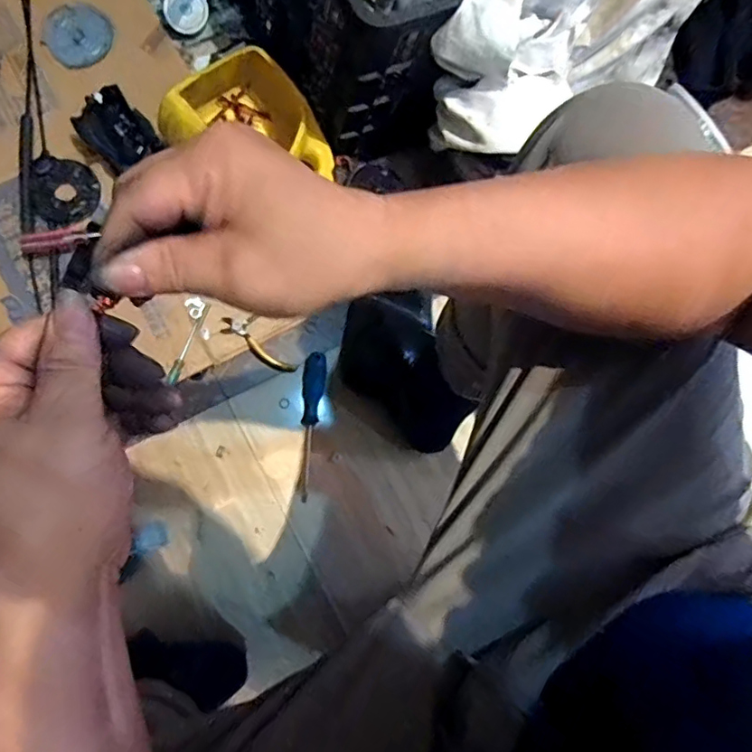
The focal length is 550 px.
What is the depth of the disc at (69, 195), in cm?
75.2
